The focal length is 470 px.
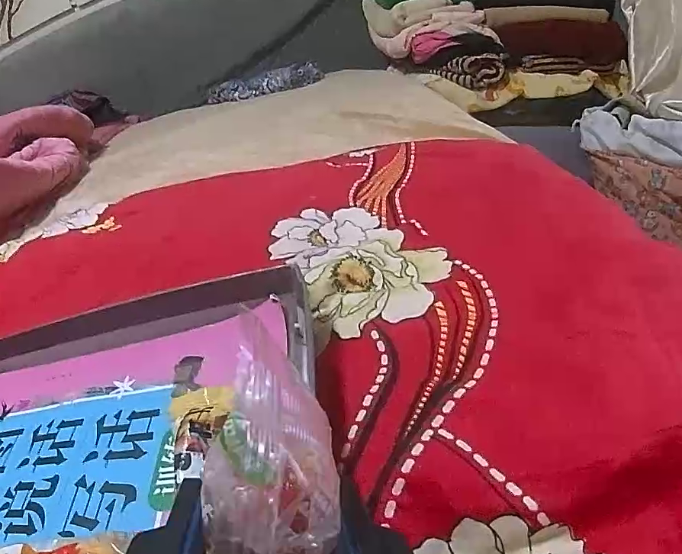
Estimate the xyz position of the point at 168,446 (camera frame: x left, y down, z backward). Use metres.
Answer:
(0.082, 0.080, -0.202)

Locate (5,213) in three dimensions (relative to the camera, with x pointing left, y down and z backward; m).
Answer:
(0.636, -0.158, -0.740)

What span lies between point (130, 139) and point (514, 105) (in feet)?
4.031

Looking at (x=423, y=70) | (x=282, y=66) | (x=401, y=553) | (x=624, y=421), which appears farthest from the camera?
(x=282, y=66)

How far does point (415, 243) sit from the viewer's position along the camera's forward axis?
0.332 metres

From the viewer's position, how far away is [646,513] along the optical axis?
14.1cm

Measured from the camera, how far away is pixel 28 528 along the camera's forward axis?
163 millimetres

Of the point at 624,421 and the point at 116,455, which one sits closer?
the point at 624,421

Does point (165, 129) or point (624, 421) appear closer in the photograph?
point (624, 421)

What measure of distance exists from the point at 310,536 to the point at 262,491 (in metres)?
0.016

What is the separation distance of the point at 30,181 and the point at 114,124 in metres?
1.080

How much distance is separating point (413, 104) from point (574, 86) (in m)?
0.863

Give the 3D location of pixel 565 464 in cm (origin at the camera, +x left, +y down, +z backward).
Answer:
(-9.1, 6.7, -15.8)

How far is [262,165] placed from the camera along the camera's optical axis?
647 mm

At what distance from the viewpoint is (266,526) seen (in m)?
0.089

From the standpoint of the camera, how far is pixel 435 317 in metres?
0.250

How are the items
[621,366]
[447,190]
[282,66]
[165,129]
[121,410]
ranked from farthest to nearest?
[282,66], [165,129], [447,190], [121,410], [621,366]

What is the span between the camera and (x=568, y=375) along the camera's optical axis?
19.1 centimetres

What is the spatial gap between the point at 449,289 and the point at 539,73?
1.443 meters

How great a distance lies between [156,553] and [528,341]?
192 mm

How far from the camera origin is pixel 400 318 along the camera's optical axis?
0.256 meters

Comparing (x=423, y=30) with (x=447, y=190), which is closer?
(x=447, y=190)

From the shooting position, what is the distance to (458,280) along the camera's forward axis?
0.278 metres
